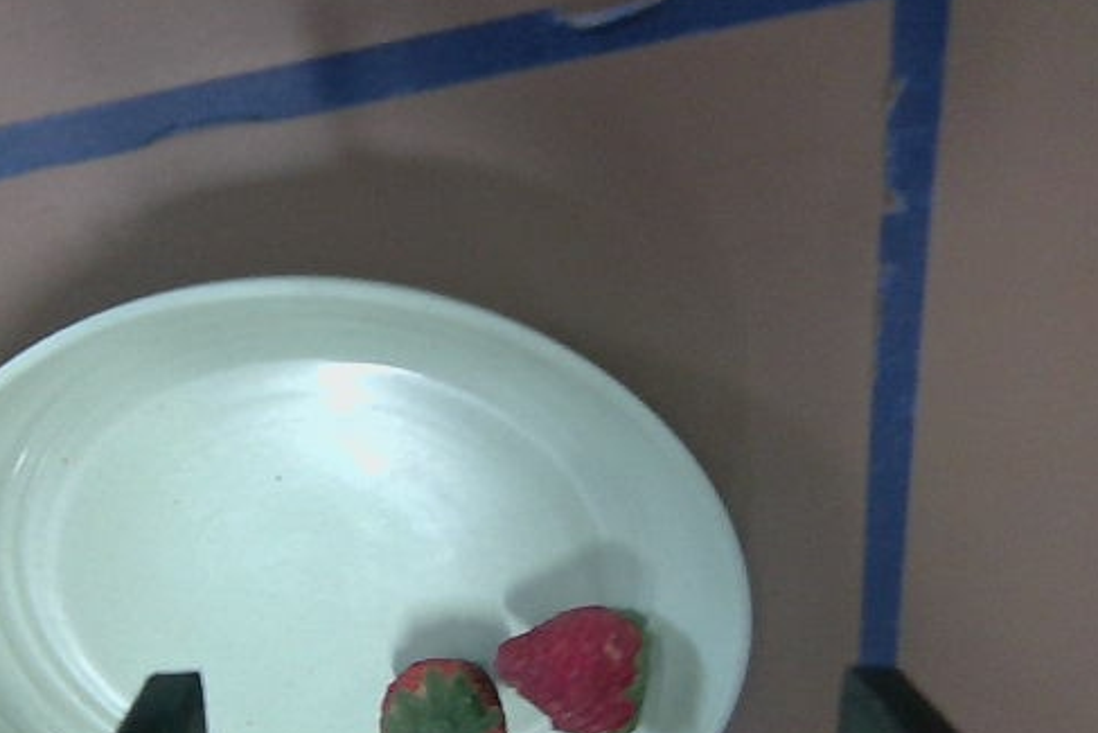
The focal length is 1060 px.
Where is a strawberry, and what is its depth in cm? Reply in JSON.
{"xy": [578, 666], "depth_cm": 25.2}
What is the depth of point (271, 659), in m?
0.27
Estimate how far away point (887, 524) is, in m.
0.25
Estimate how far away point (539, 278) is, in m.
0.22
